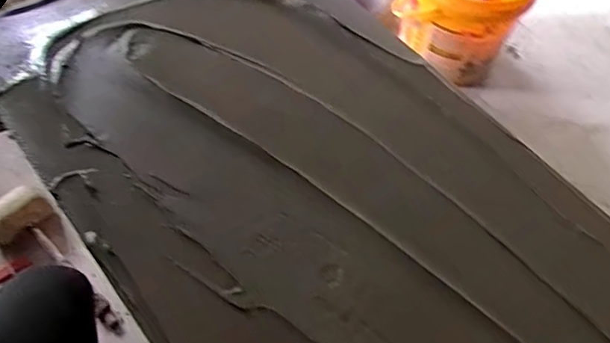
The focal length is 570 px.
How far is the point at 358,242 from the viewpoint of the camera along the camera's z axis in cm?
61.2

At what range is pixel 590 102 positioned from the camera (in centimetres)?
123.9

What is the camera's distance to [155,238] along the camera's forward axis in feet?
1.964

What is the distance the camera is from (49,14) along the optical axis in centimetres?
73.0

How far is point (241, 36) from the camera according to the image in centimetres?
85.2

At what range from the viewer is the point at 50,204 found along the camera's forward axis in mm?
908

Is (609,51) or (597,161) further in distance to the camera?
(609,51)

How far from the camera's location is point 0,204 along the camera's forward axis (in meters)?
0.899

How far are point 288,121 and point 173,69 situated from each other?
0.163 metres

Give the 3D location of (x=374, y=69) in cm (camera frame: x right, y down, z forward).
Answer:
(9.5, -13.9, 78.1)

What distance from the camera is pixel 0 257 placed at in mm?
914

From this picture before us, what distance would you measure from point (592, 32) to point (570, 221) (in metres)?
0.867

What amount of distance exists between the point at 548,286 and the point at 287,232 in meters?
0.313

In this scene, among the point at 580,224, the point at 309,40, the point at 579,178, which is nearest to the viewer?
the point at 580,224

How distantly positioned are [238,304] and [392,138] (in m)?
0.289

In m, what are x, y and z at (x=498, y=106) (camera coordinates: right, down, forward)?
(0.404, -0.136, 1.198)

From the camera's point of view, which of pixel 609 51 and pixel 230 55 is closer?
pixel 230 55

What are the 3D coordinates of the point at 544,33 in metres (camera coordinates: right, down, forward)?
(0.549, -0.316, 1.314)

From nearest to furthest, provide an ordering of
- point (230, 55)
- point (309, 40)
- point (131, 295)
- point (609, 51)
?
point (131, 295), point (230, 55), point (309, 40), point (609, 51)

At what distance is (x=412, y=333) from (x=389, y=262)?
0.094 m

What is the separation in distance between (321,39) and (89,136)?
13.32 inches

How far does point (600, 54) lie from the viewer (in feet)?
4.274

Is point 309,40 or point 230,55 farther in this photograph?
point 309,40
